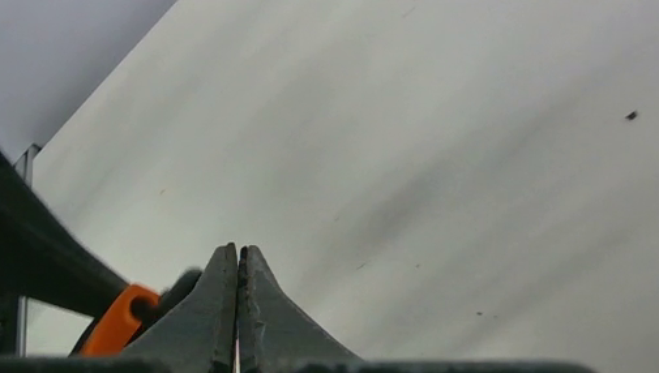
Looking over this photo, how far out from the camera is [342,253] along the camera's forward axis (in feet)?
1.086

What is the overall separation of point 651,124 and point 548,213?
0.056m

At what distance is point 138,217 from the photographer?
0.480m

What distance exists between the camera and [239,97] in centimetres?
47.6

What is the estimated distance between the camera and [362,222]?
0.334 metres

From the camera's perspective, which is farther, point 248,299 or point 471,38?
point 471,38

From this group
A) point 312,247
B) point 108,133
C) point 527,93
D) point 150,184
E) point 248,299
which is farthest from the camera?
point 108,133

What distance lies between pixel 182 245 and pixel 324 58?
0.589 ft

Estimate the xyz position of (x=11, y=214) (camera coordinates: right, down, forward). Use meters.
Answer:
(-0.094, 0.008, 0.155)

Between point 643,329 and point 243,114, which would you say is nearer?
point 643,329

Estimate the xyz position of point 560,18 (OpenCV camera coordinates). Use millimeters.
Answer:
(122, -90, 324)

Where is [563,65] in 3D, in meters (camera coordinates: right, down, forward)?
(0.117, -0.062, 0.309)

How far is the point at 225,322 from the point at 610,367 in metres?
0.192

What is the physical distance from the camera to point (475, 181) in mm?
304

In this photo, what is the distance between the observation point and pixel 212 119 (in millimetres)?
484

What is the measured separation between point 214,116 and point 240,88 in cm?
3.4

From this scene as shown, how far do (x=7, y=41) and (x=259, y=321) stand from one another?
0.704 meters

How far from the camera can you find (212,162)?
1.488 ft

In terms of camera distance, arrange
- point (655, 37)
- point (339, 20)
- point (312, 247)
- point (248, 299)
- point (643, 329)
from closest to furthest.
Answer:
point (248, 299), point (643, 329), point (655, 37), point (312, 247), point (339, 20)

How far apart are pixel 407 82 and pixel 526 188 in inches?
4.48

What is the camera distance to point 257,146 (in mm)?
426

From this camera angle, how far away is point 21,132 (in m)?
0.723

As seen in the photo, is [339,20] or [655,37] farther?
[339,20]
